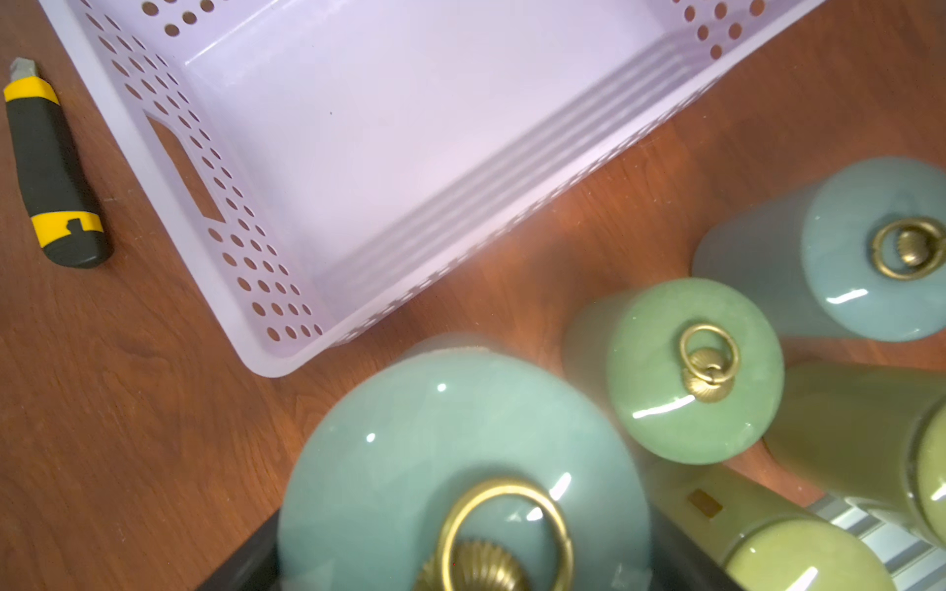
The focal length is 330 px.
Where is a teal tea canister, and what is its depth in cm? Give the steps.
Position in the image: (835, 255)
Edge pixels: (819, 183), (819, 336)
Size in pixels = 336 - 183 = 153 px
Real size ≈ 6.9 cm
Distance = focal length · real size / size in pixels = 330 · 6.9 / 153 = 14.9 cm
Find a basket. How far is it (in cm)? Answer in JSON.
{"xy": [376, 130], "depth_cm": 24.3}
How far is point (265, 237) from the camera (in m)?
0.226
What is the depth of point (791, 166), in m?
0.232
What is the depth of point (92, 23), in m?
0.182
